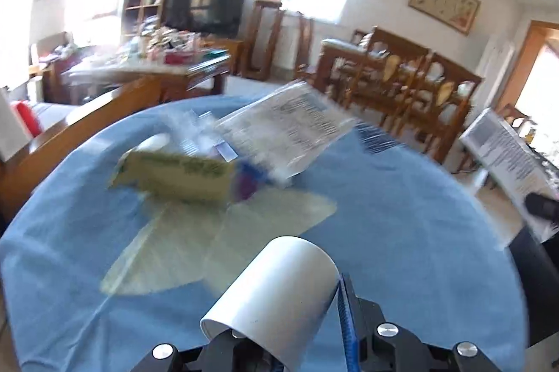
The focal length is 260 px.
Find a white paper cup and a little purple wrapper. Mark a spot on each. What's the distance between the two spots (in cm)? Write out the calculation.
White paper cup: pixel (275, 295), depth ≈ 8.5 cm
Little purple wrapper: pixel (247, 189), depth ≈ 23.1 cm
Offset in the image plane ≈ 7.1 cm
Depth offset = 23.1 − 8.5 = 14.6 cm
Total distance = √(offset in the image plane² + depth offset²) = √(7.1² + 14.6²) = 16.2 cm
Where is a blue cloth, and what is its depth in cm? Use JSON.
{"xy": [406, 257], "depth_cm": 23.1}
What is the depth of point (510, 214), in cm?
246.4
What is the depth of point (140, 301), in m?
0.134
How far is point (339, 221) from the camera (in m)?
0.245
